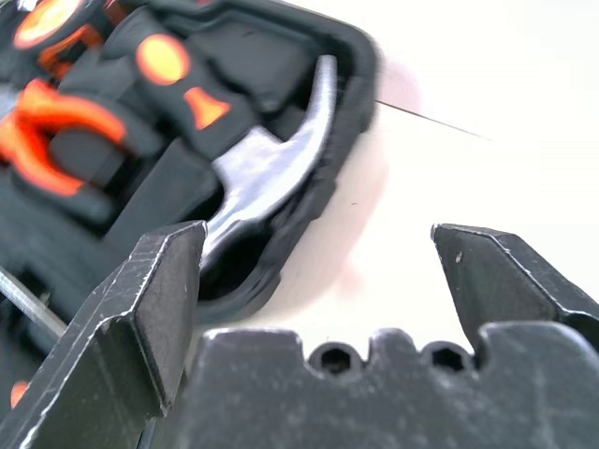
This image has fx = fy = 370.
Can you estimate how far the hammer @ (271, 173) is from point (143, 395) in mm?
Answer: 95 mm
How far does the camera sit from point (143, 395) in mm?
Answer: 64 mm
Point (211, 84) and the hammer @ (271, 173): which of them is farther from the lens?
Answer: point (211, 84)
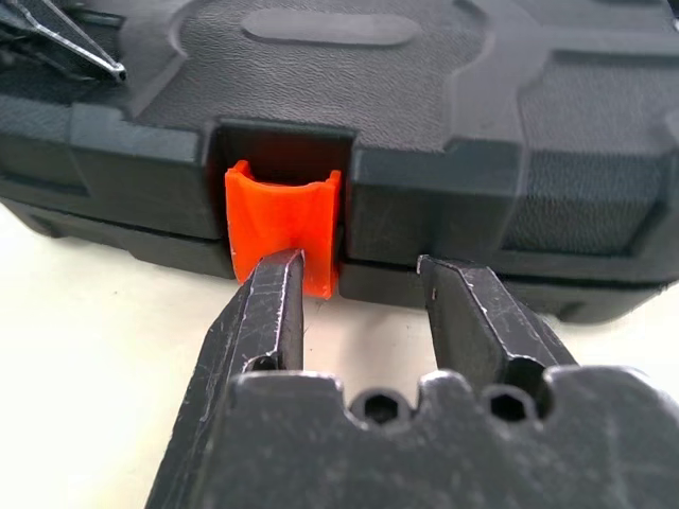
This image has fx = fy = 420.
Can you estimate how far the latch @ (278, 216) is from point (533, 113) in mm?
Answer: 66 mm
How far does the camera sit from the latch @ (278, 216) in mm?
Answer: 101 mm
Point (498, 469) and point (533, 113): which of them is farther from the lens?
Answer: point (533, 113)
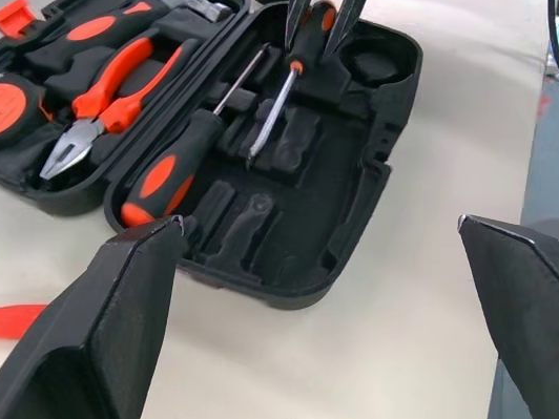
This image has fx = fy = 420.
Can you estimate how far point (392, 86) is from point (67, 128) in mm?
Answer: 223 mm
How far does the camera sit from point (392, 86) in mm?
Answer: 297 mm
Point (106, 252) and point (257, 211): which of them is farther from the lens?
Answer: point (257, 211)
